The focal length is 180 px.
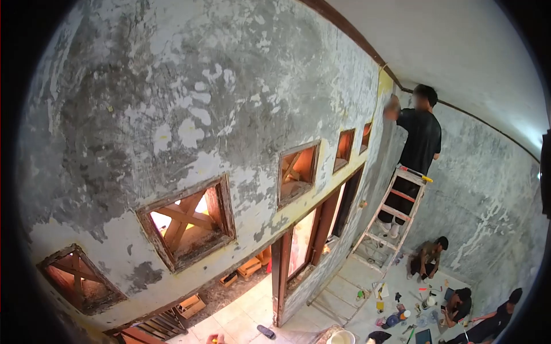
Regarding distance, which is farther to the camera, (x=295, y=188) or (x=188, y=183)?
(x=295, y=188)

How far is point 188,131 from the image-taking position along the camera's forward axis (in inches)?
9.74

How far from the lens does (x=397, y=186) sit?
1.548m

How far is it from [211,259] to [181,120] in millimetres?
351

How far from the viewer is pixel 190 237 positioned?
390mm

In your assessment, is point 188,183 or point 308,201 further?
point 308,201

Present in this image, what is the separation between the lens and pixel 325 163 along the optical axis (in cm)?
70.2

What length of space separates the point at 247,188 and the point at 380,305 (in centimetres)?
291.2

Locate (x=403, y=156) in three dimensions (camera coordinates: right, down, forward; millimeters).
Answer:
(1116, -157, 1390)

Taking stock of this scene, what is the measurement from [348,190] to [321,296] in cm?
179.9

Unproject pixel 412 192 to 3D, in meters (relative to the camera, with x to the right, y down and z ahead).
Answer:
(1.310, 0.197, 1.477)

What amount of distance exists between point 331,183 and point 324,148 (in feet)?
0.807

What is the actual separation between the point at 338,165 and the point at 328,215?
426mm

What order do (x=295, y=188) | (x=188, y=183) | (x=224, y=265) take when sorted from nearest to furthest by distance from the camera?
1. (x=188, y=183)
2. (x=224, y=265)
3. (x=295, y=188)

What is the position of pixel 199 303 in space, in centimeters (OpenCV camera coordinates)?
(-122.1, 183.9, 175.6)

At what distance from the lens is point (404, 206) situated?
159.7 cm

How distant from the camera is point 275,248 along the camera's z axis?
78.3 centimetres

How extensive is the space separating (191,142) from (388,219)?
2.236 meters

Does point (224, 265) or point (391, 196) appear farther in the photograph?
point (391, 196)

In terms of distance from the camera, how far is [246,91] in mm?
303

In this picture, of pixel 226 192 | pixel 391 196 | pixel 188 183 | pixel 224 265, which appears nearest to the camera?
pixel 188 183

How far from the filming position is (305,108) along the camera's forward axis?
0.463m

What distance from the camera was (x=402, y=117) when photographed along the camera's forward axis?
4.010ft
